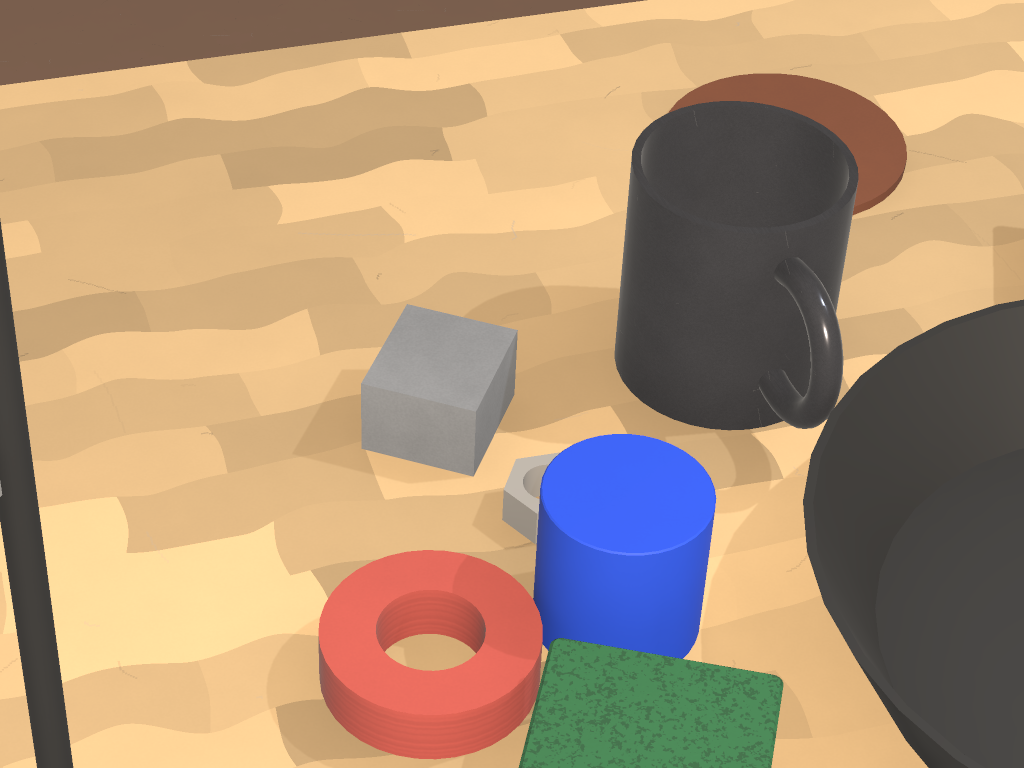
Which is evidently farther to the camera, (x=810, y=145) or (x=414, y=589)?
(x=810, y=145)

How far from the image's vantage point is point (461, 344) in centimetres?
75.3

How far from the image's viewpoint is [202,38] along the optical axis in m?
2.539

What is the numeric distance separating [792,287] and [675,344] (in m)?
0.052

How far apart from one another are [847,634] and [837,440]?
8.4 centimetres

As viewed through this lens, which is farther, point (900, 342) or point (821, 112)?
point (821, 112)

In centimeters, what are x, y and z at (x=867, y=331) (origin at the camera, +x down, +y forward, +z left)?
(-1.8, 81.1, -12.5)

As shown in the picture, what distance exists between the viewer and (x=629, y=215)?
750 mm

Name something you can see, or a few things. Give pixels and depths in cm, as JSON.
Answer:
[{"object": "mug", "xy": [735, 284], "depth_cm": 72.8}, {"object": "cylinder", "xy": [624, 545], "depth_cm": 65.0}]

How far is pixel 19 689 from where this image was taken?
671 millimetres

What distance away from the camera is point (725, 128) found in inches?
30.45

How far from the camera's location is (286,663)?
683 millimetres

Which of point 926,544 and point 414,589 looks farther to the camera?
point 926,544

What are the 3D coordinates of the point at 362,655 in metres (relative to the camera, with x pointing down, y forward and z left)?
(0.078, 0.661, 0.043)

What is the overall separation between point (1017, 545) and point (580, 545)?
15.9 cm

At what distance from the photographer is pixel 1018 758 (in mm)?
661

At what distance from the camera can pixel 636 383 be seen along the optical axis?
2.547 feet

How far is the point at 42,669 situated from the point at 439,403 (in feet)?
0.683
